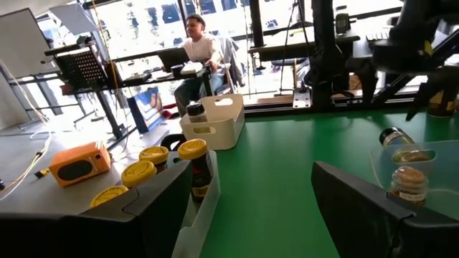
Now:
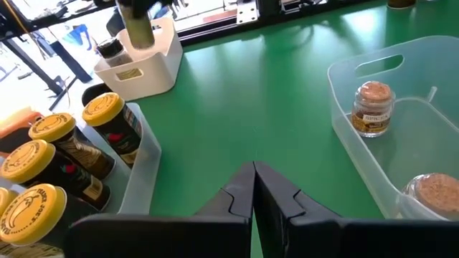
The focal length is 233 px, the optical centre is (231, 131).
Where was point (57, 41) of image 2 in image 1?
[133, 97]
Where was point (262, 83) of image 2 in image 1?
[310, 156]
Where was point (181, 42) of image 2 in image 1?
[245, 114]
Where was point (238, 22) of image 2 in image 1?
[294, 106]
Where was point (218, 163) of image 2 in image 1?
[267, 211]
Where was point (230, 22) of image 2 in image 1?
[287, 105]
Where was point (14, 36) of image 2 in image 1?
[107, 89]
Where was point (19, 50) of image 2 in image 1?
[104, 99]
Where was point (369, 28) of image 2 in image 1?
[409, 127]
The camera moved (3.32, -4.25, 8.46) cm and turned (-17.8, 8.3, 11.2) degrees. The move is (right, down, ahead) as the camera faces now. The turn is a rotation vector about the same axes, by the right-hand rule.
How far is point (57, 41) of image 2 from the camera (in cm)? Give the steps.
Match in image 1: (133, 97)
Lens distortion: small
Corrected for the turn = (133, 97) rotated by (17.8, -8.3, -11.2) degrees = (65, 39)
Shift in x = 65 - 57 = 8 px, too small to triangulate
Depth ≈ 233.6 cm
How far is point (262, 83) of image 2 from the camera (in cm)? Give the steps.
Match in image 1: (310, 156)
Lens distortion: small
Corrected for the turn = (310, 156) rotated by (17.8, -8.3, -11.2) degrees = (271, 71)
Shift in y = 71 - 83 = -12 px
Pixels from centre = 71 - 131 = -60 px
Depth = (focal length · move down - pixels from centre · move ahead) / shift = (233 · (-4.25) - (-60) · 8.46) / (-12) = (-990.25 - (-507.6)) / (-12) = -482.65 / (-12) = 40.2 cm
